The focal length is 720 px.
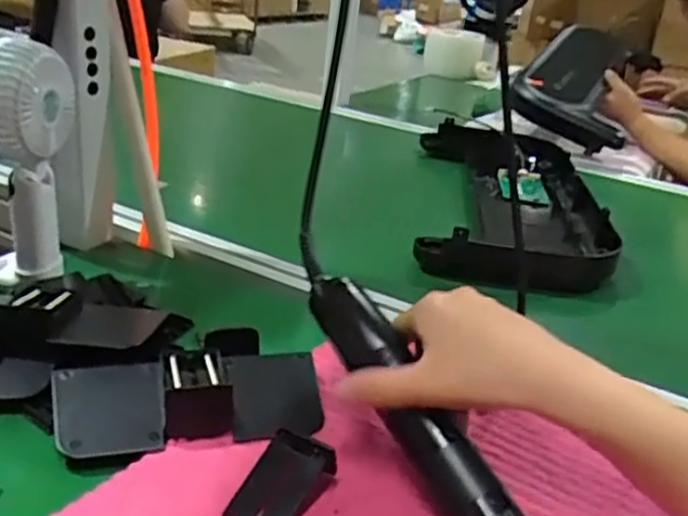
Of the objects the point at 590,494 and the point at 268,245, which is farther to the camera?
the point at 268,245

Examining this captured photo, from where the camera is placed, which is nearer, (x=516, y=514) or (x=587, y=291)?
(x=516, y=514)

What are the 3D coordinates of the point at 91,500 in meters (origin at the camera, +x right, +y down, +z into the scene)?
(-0.132, 0.127, 0.379)

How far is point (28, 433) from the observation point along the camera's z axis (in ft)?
1.412

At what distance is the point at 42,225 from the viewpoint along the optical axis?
568mm

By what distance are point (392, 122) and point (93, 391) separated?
888mm

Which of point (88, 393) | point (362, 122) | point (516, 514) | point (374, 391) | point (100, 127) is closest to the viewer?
point (516, 514)

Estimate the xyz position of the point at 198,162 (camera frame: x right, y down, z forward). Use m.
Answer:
(-0.343, -0.224, 1.699)

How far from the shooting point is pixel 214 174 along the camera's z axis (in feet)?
5.588

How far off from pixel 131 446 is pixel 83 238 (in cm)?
29.5

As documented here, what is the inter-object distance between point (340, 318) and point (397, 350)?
0.042 m

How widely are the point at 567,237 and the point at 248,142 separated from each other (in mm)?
862

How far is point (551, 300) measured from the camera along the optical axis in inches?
26.03

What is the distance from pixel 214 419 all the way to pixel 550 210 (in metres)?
0.618

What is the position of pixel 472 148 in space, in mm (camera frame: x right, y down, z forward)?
(191, -164, 1070)

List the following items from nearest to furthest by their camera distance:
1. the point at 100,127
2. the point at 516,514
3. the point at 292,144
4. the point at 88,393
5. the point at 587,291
1. the point at 516,514
2. the point at 88,393
3. the point at 100,127
4. the point at 587,291
5. the point at 292,144

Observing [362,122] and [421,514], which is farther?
[362,122]

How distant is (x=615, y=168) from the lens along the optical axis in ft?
3.563

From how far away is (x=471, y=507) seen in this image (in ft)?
1.198

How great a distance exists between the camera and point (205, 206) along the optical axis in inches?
70.74

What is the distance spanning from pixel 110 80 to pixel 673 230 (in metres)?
0.938

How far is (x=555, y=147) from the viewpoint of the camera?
1.073 meters

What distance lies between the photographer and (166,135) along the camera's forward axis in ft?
5.443
